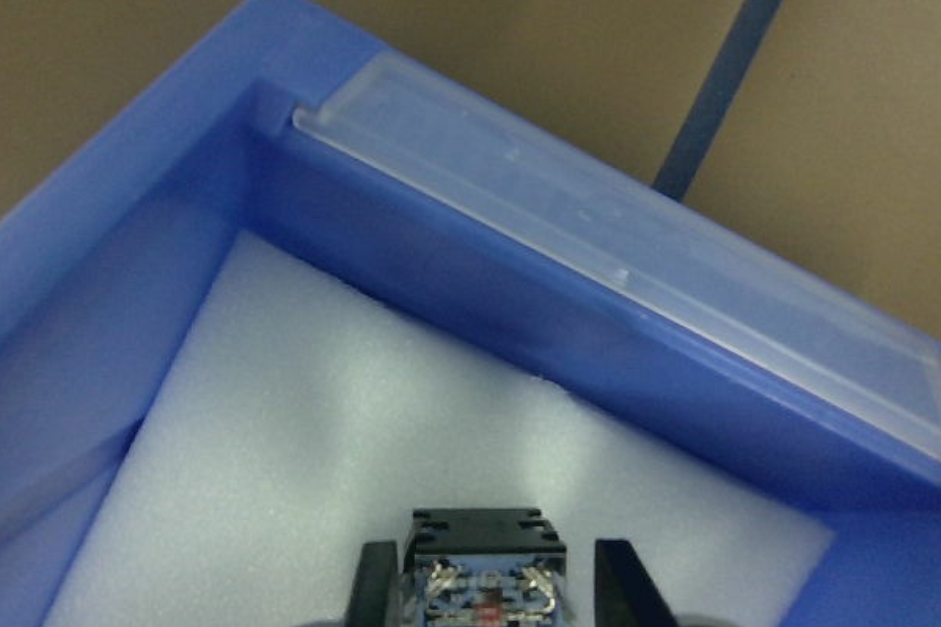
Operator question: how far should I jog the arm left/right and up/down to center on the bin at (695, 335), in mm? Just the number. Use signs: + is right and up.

(40, 55)

